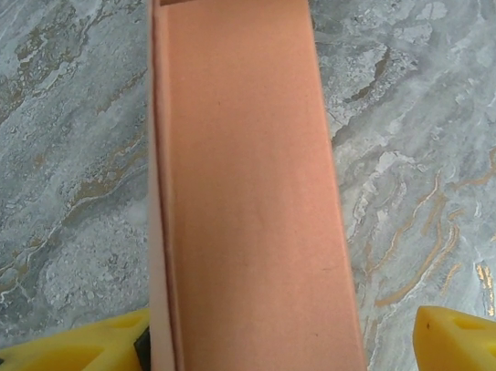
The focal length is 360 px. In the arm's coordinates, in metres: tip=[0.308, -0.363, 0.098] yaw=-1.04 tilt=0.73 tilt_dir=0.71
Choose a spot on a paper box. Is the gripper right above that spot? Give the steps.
Paper box: pixel (250, 201)
Where the gripper would land: (295, 326)
Error right in the image ≈ -0.005 m
Error up in the image ≈ 0.026 m
Image right, in the arm's axes = (cos(yaw), sin(yaw)) = (cos(-1.04), sin(-1.04)) = (0.506, -0.862)
Image up, in the arm's axes = (-sin(yaw), cos(yaw)) = (0.862, 0.506)
Move = error right × image right + error up × image up = -0.005 × (0.506, -0.862) + 0.026 × (0.862, 0.506) = (0.020, 0.017) m
Target = tip + move = (0.308, -0.363) + (0.020, 0.017) = (0.328, -0.346) m
Length of the move = √(0.020² + 0.017²) = 0.026 m
Lined up (within 0.02 m)? 0.026 ≥ 0.02, so no
